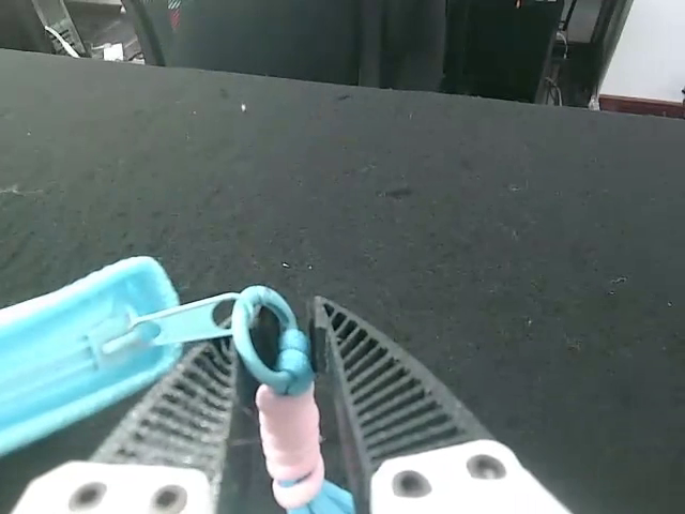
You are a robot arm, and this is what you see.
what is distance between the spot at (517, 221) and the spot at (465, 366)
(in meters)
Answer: 0.102 meters
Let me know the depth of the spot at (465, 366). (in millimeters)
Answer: 227 millimeters
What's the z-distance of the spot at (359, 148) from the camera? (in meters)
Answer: 0.346 meters
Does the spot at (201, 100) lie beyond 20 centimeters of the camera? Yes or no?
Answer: yes
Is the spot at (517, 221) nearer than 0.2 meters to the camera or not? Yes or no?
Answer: no
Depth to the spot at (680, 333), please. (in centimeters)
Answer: 22.8 centimeters
